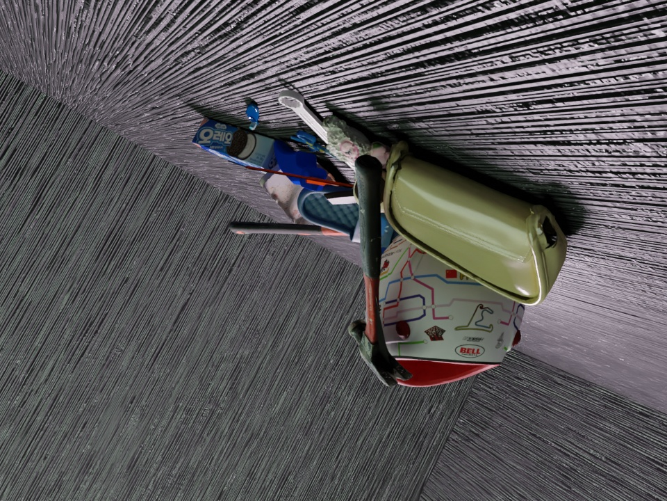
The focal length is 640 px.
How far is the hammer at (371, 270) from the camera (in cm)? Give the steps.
Edges: (357, 158), (389, 385)
Real span across the line of sight ~ 28.8 cm
Span in pixels = sqrt((389 - 357)**2 + (385 - 158)**2) = 229 px
Distance from the camera = focal length * real span / span in pixels = 640 * 28.8 / 229 = 80.5 cm
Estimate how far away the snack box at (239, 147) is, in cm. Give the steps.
Edges: (194, 134), (276, 162)
Real span across the line of sight ~ 15.7 cm
Span in pixels = sqrt((276 - 194)**2 + (162 - 134)**2) = 87 px
Distance from the camera = focal length * real span / span in pixels = 640 * 15.7 / 87 = 115.5 cm
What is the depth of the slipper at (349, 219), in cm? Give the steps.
Edges: (297, 199), (395, 236)
Real span across the line of sight ~ 17.2 cm
Span in pixels = sqrt((395 - 297)**2 + (236 - 199)**2) = 105 px
Distance from the camera = focal length * real span / span in pixels = 640 * 17.2 / 105 = 104.8 cm
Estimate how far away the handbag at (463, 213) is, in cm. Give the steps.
Edges: (384, 186), (562, 267)
Real span across the line of sight ~ 23.3 cm
Span in pixels = sqrt((562 - 384)**2 + (267 - 186)**2) = 196 px
Distance from the camera = focal length * real span / span in pixels = 640 * 23.3 / 196 = 76.1 cm
